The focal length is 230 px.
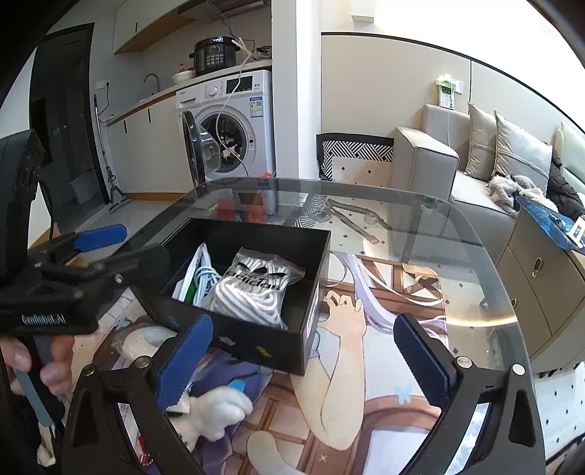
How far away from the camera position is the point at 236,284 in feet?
0.525

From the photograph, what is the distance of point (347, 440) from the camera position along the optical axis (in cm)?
12.5

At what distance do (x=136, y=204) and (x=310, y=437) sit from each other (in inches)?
88.01

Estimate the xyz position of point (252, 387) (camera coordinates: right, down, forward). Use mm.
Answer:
(-44, 116, 165)

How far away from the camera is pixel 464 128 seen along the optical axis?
37.87 inches

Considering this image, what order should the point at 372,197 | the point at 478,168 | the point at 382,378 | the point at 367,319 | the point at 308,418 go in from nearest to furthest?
the point at 308,418
the point at 382,378
the point at 367,319
the point at 372,197
the point at 478,168

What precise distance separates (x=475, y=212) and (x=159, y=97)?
1.944 metres

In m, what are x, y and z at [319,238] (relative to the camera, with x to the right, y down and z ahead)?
(0.016, -0.014, 0.215)

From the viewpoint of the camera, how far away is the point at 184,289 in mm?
185

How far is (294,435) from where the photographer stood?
13.1cm

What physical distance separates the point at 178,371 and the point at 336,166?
5.384 ft

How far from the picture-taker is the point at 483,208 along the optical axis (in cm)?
69.0

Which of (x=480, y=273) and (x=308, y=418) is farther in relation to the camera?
(x=480, y=273)

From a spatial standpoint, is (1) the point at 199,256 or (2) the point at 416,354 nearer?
(2) the point at 416,354

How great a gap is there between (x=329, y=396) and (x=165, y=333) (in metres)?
0.164

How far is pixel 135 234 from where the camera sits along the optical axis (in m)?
0.381

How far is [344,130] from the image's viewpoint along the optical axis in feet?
4.528
